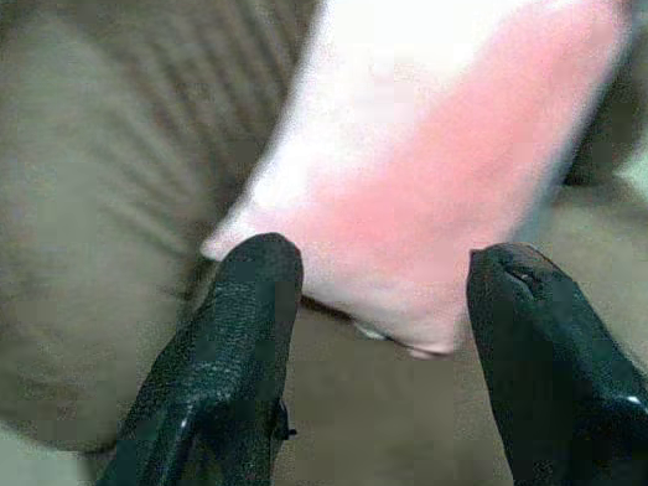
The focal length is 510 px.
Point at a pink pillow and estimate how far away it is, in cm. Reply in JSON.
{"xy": [462, 51], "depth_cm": 42.6}
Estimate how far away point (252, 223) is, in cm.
52.8
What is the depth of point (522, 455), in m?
0.08
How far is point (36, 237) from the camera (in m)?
0.43
